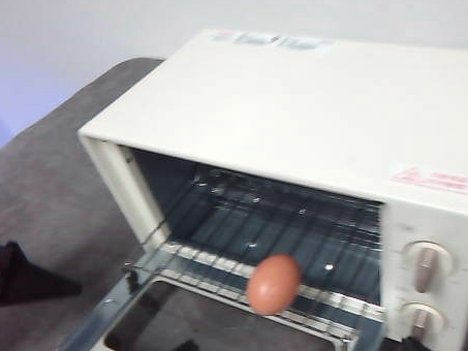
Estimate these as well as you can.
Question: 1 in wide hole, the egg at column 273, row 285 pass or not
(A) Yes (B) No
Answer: B

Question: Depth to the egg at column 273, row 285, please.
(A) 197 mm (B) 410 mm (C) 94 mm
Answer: B

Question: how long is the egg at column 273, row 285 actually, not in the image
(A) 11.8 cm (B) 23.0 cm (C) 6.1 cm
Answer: C

